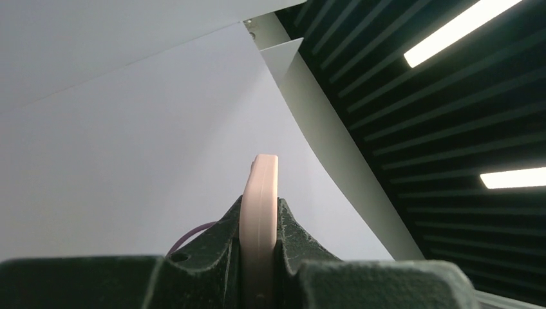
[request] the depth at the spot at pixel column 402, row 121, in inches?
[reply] 81.8 in.
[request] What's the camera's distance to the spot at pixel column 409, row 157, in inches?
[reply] 87.5 in.
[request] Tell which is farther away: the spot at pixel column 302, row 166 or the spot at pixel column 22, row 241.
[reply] The spot at pixel column 302, row 166.
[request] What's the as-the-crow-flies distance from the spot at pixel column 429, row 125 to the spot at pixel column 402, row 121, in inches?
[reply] 7.5 in.
